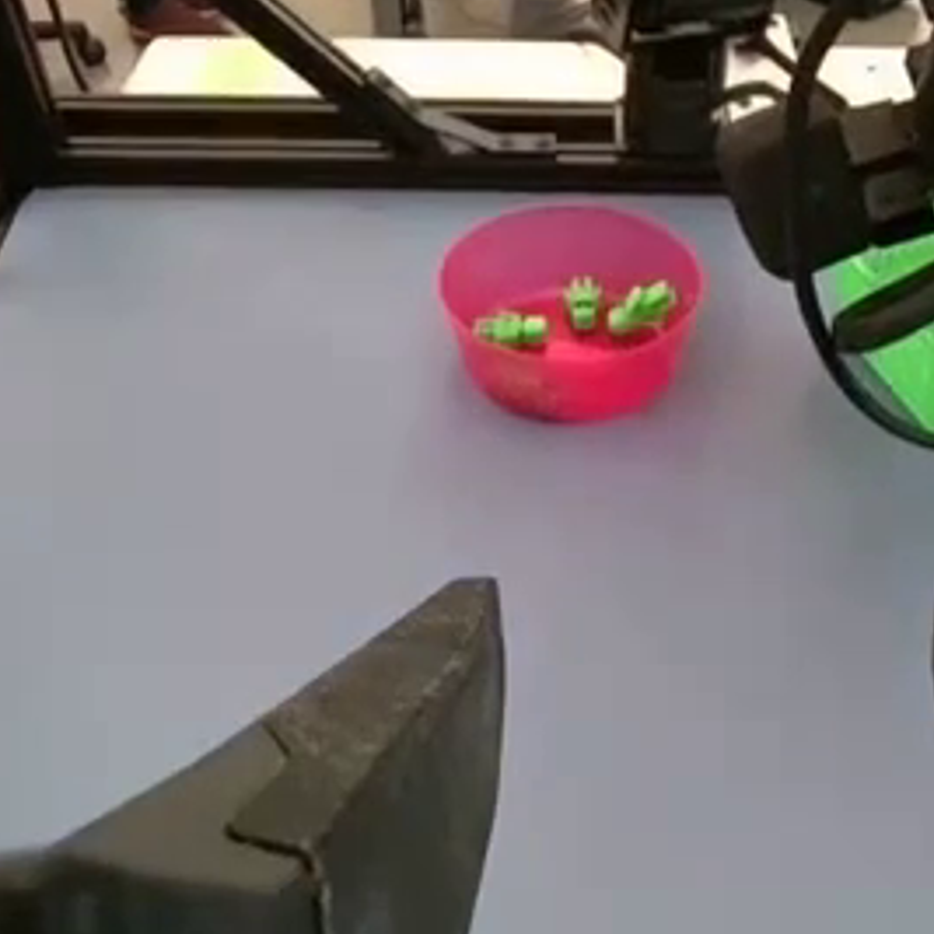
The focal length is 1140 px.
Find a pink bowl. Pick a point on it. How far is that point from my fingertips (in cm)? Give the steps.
Where the fingertips would meet: at (715, 642), depth ≈ 10.9 cm
Pink bowl: at (592, 379), depth ≈ 48.1 cm
Forward = object depth − fingertip depth = 48.1 − 10.9 = 37.2 cm
Right of the fingertips ≈ -1.6 cm
Down from the fingertips ≈ -4.8 cm
Distance = √(forward² + right² + down²) = √(37.2² + (-1.6)² + (-4.8)²) = 37.5 cm
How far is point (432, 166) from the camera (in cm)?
63.3
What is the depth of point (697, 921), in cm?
34.6
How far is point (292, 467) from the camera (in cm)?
48.3
